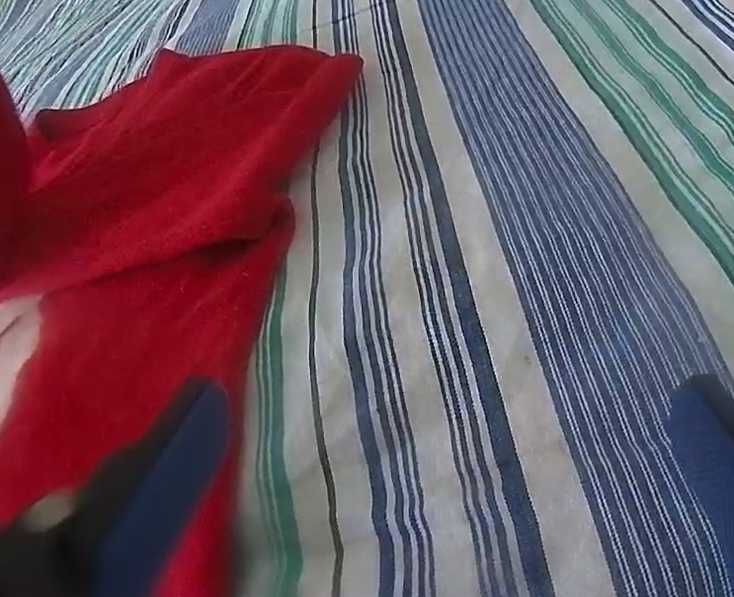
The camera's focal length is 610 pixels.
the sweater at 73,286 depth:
29.2 centimeters.
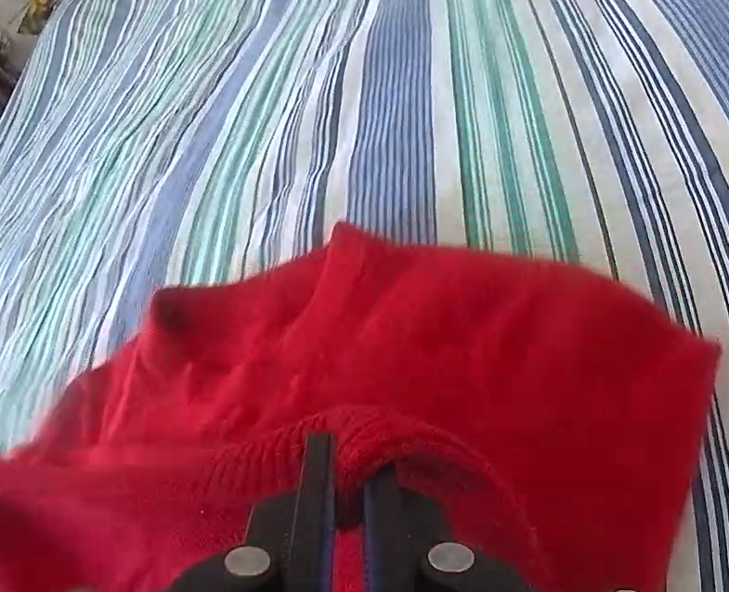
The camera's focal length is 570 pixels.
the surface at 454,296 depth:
23.2 centimeters.
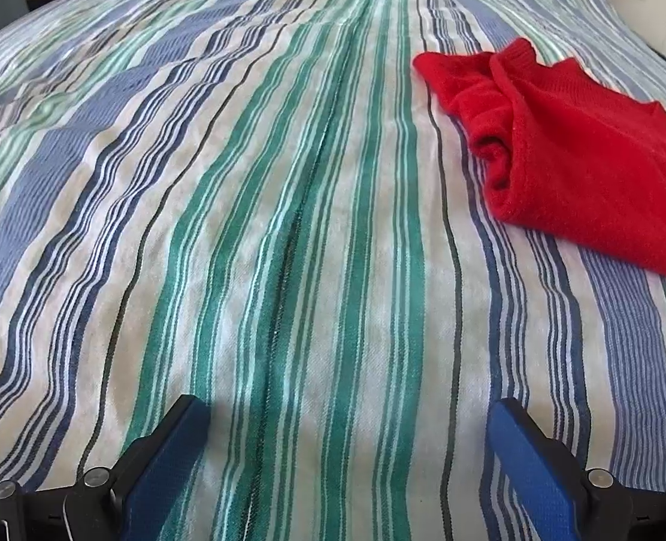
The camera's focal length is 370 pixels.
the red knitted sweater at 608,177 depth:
17.1 centimeters.
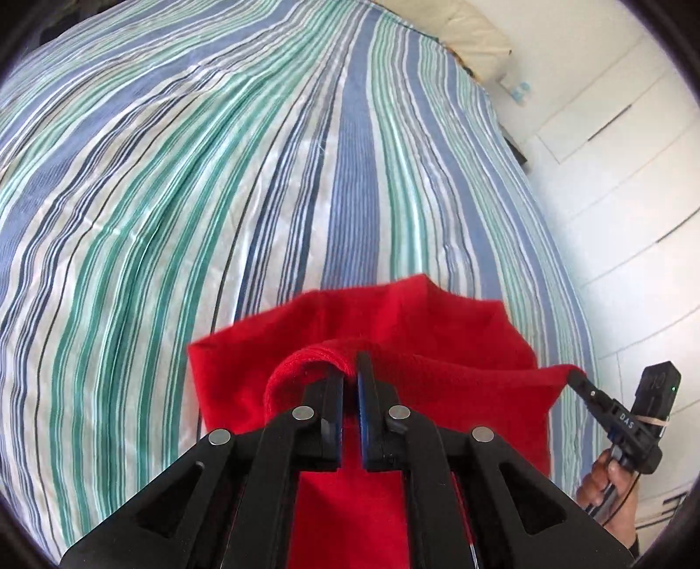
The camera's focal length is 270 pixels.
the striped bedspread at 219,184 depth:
19.7 centimeters.
